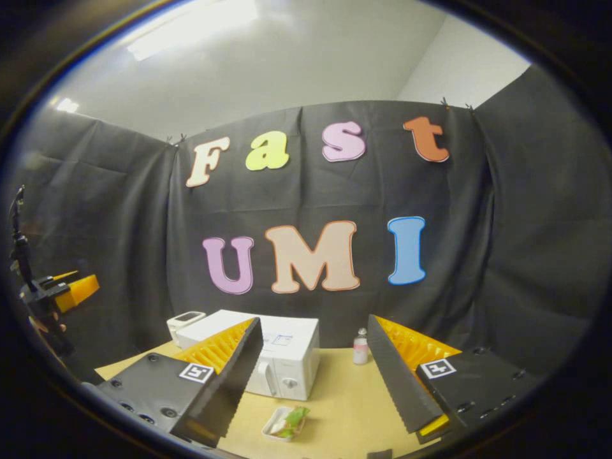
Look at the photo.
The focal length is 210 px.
Could you check if point (157, 147) is closer to the camera than 1800 millimetres?
Answer:
Yes
For point (150, 309) and point (398, 371), whose distance to the camera is larger? Use a full sentence.
Answer:
Between point (398, 371) and point (150, 309), the one that lies farther from the camera is point (150, 309).
point (369, 88) vs point (426, 183), which is further away
Use a full sentence.
Answer:
As for point (369, 88) and point (426, 183), the farther away is point (369, 88).
What's the spatial distance between point (369, 88) and point (150, 309)? Roughly is fine. Use a full sentence.
Answer:
The vector from point (369, 88) to point (150, 309) has a length of 2316 millimetres.
Depth to point (327, 357), please. Roughly is fine. Use a full sentence.
Answer:
The distance from the camera to point (327, 357) is 712 millimetres.
please estimate depth for point (253, 103)
Roughly is fine. Use a full sentence.
Answer:
The z-distance from the camera to point (253, 103) is 1151 millimetres.
